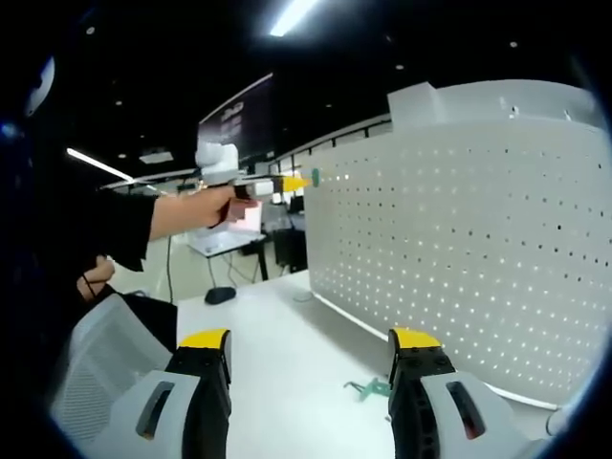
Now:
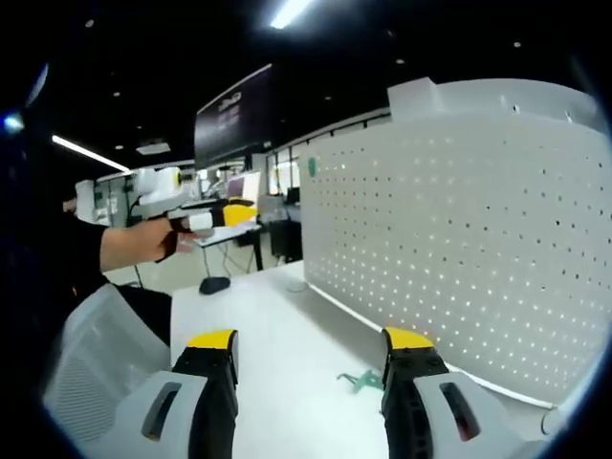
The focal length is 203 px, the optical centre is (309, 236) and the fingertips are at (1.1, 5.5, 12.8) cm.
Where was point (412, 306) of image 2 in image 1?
[417, 314]
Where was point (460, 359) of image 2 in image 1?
[465, 364]
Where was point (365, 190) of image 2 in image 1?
[369, 200]
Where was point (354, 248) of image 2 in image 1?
[359, 257]
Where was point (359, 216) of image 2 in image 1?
[363, 226]
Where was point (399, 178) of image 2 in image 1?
[402, 188]
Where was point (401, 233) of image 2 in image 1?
[405, 243]
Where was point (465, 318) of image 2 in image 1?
[469, 325]
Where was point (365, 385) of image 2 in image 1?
[371, 392]
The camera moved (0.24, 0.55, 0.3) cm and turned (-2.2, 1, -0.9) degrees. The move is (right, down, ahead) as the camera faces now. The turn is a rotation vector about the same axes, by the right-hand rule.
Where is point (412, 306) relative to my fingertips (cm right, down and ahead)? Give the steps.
In image 1: (417, 314)
Lens distortion: too large to triangulate
Depth by eye: about 28.1 cm
Right of the camera: about 16.6 cm
Down from the camera: about 11.3 cm
From the fingertips = (right, down, depth) - fingertips = (16.6, 11.3, 28.1) - (1.1, 5.5, 12.8) = (15.5, 5.8, 15.3) cm
Is that point where the fingertips would close? no
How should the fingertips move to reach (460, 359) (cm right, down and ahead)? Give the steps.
In image 1: (465, 364)
Lens distortion: too large to triangulate
Depth by eye: about 20.1 cm
Right of the camera: about 23.2 cm
Down from the camera: about 18.8 cm
From the fingertips = (right, down, depth) - fingertips = (23.2, 18.8, 20.1) - (1.1, 5.5, 12.8) = (22.1, 13.3, 7.3) cm
Is that point where the fingertips would close? no
